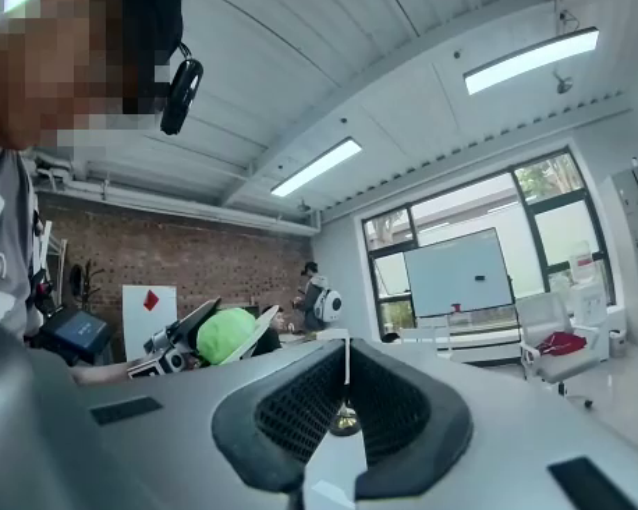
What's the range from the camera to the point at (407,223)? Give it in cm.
329 centimeters
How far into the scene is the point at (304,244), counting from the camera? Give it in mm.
4316 millimeters
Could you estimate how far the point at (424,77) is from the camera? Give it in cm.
128 centimeters
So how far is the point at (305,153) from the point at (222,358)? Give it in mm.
2410 millimeters
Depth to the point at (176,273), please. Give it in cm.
256 centimeters
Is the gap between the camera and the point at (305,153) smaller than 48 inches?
No
